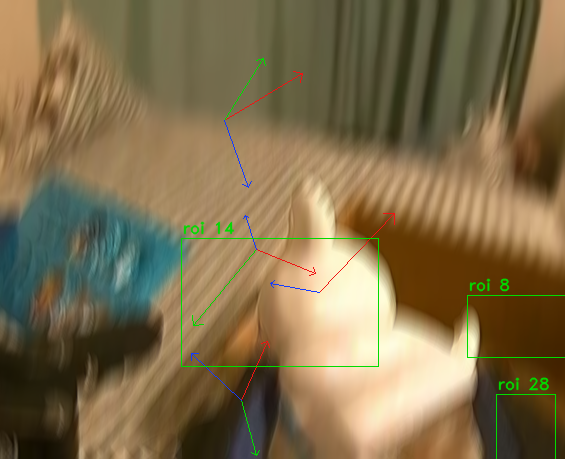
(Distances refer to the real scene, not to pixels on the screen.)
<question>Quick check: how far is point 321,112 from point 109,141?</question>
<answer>1.67 m.</answer>
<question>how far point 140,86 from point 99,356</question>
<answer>1.22 m.</answer>
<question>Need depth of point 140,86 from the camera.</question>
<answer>1.23 m.</answer>
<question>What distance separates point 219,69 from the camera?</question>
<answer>1.49 m.</answer>
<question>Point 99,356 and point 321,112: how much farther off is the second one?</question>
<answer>2.18 m.</answer>
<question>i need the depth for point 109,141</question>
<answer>0.78 m.</answer>
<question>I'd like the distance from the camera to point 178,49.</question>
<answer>1.30 m.</answer>
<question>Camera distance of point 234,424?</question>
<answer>0.08 m.</answer>
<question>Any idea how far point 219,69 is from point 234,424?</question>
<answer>1.52 m.</answer>
